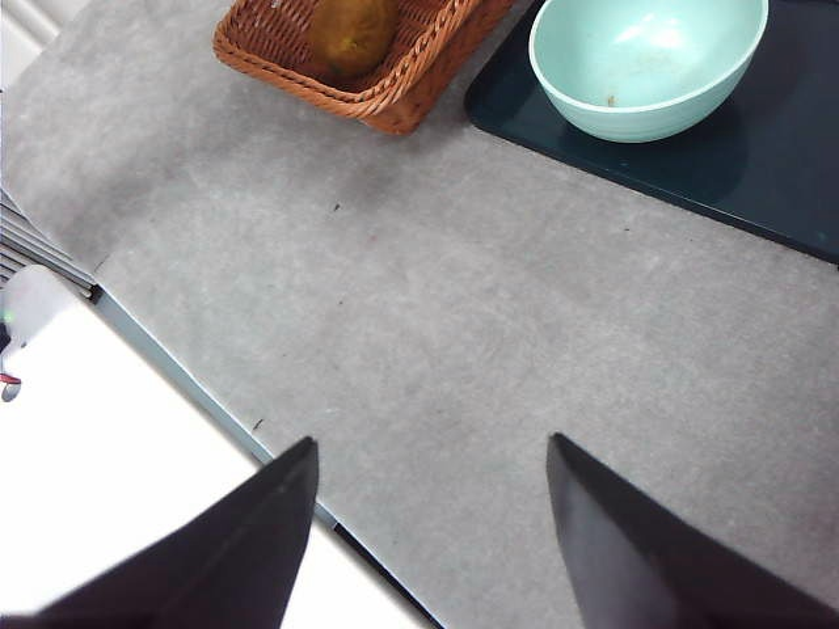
Prompt: If one sentence says the brown wicker basket at pixel (x=260, y=39) is not left of centre and another says the brown wicker basket at pixel (x=260, y=39) is not right of centre, which sentence is wrong, the first or the second?
Response: The first.

Prompt: Suppose the image is cut in two down the middle and only the left piece is saved. Is the part of the glossy black tray at pixel (x=755, y=167) in the saved piece?
Response: No.

Prompt: Measuring x from the photo's centre, increasing to the right, is the brown wicker basket at pixel (x=260, y=39)'s horizontal error negative or positive?
Response: Negative.

Prompt: The glossy black tray at pixel (x=755, y=167) lands on which side, right or left, if the image is flipped top-to-bottom?
Response: Right.

